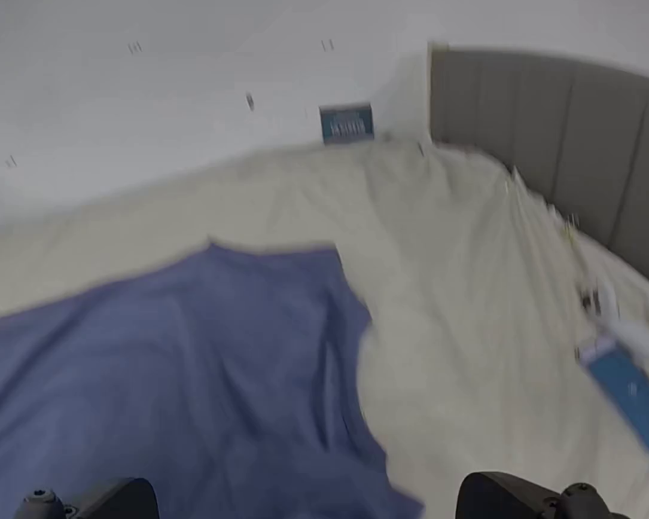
Input: What is the distance between the camera and pixel column 388, row 375 in cm? Round it.
Output: Approximately 32cm.
Input: What is the distance between the camera and pixel column 171, row 440 in cm? Round it.
Output: Approximately 27cm.
Input: What is the distance between the camera and pixel column 328, row 214 in cm? Round it.
Output: Approximately 60cm.
